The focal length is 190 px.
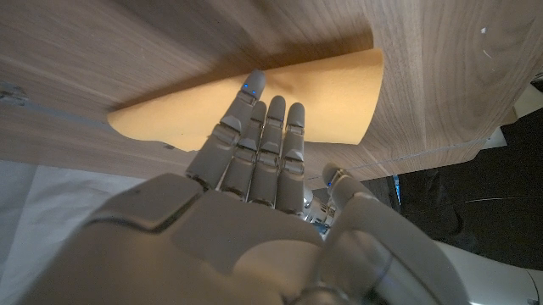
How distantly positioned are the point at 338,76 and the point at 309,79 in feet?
0.07

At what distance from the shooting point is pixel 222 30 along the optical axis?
0.15m

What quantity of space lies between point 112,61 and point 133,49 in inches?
1.09

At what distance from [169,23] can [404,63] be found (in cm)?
21.8

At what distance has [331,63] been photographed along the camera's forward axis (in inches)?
5.96

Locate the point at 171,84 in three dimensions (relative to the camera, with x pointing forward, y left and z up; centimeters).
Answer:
(19.5, 10.7, 7.2)

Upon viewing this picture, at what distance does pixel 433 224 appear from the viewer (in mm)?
1033

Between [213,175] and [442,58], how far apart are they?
0.24 metres

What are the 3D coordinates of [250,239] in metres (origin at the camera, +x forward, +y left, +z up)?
(0.061, 0.008, -0.024)

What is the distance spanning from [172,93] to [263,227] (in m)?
0.19

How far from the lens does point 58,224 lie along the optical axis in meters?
0.36

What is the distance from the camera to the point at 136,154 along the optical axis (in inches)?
13.83

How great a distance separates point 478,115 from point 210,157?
42.8 centimetres

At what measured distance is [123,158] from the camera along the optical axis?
0.36m

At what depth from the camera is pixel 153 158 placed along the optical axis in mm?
376

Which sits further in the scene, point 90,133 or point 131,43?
point 90,133

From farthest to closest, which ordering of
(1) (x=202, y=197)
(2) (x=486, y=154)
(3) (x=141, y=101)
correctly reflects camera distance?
1. (2) (x=486, y=154)
2. (3) (x=141, y=101)
3. (1) (x=202, y=197)

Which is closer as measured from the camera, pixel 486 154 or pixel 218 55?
pixel 218 55

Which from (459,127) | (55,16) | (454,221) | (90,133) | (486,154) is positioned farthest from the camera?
(486,154)

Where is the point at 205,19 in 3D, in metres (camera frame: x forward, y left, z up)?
(0.139, 0.051, 0.095)

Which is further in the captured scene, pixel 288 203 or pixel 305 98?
pixel 305 98

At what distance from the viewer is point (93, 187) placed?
41.5 centimetres

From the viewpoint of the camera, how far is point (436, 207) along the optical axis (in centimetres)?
103.4
